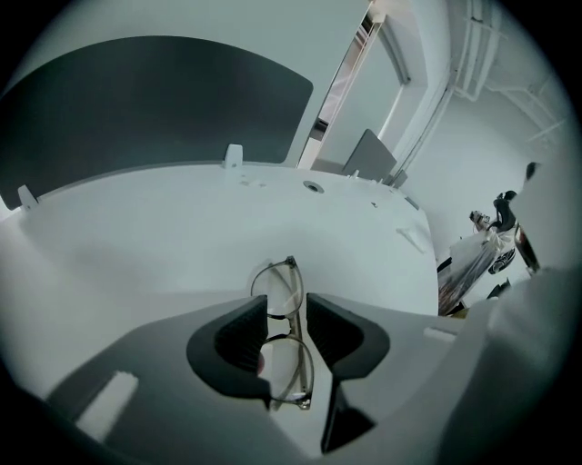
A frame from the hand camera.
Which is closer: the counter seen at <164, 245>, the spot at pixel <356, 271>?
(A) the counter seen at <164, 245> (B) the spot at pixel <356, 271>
A
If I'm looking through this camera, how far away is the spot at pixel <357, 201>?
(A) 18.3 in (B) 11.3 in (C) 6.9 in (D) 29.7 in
A
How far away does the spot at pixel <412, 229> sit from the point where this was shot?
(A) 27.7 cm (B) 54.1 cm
B
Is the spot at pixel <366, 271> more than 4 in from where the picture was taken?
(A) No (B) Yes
B
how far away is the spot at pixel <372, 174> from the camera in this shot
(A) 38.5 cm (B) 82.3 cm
B
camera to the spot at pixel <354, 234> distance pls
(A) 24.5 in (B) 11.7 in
B
